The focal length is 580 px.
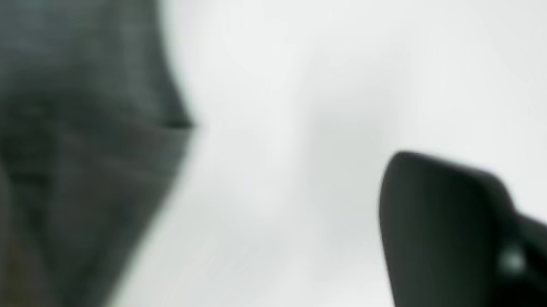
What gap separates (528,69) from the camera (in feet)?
0.969

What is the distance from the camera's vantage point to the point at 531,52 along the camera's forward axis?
29.8 centimetres

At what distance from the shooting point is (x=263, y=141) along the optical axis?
23.2cm

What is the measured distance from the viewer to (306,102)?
0.244 metres

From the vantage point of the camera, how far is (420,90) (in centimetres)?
26.8

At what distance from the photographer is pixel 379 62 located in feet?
0.859

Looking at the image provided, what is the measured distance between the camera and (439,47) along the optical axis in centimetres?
27.7
